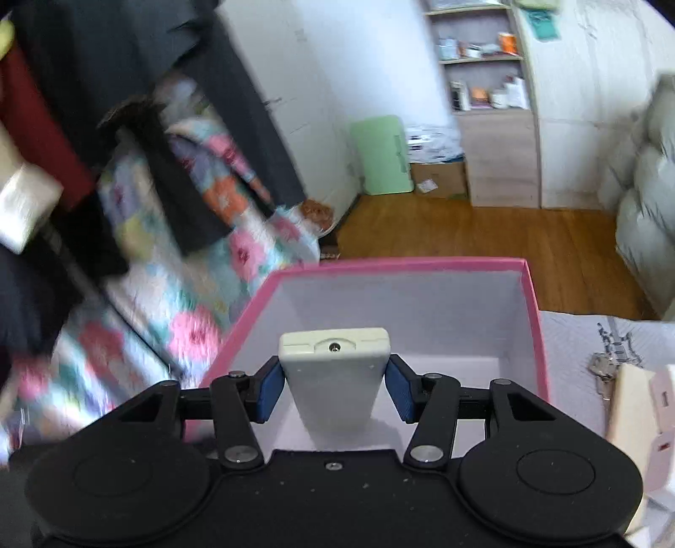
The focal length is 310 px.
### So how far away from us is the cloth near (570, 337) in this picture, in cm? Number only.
23.3

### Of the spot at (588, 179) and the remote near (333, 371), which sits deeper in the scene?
spot at (588, 179)

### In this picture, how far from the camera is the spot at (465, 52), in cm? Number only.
123.5

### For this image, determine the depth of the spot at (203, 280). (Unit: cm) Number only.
83.3

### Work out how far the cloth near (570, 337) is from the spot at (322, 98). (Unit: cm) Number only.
213.9

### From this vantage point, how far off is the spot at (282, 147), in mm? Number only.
755

